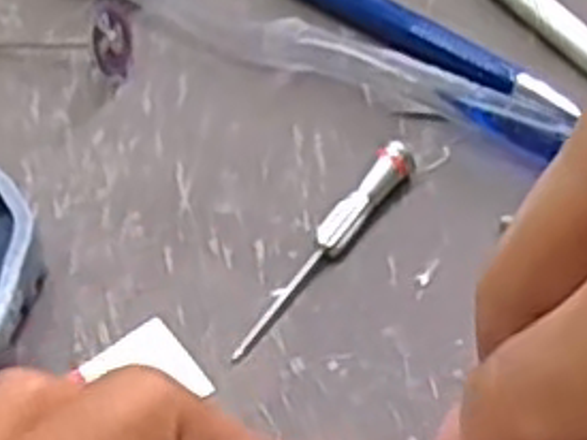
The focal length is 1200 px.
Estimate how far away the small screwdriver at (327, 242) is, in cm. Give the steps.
Edges: (408, 148), (233, 363)
Actual size across the line of sight ~ 5.9 cm
Apparent size = sqrt((408 - 233)**2 + (363 - 148)**2) = 277 px
Distance from the camera = focal length * actual size / apparent size = 1200 * 5.9 / 277 = 25.6 cm
